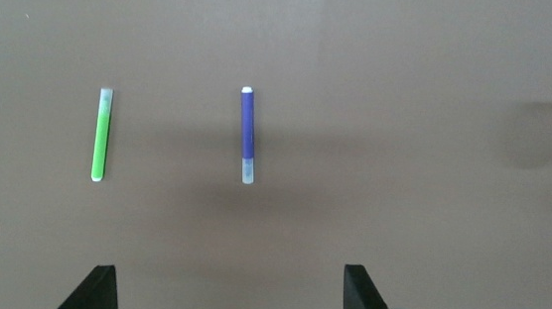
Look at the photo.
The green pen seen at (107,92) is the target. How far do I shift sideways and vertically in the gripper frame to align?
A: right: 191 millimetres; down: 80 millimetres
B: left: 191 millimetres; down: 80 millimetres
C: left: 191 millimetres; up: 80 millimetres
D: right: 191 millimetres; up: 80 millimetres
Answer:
C
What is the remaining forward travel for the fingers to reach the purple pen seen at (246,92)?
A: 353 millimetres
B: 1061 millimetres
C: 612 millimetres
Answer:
A
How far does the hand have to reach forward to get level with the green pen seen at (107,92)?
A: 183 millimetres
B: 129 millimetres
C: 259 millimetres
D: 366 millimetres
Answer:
D
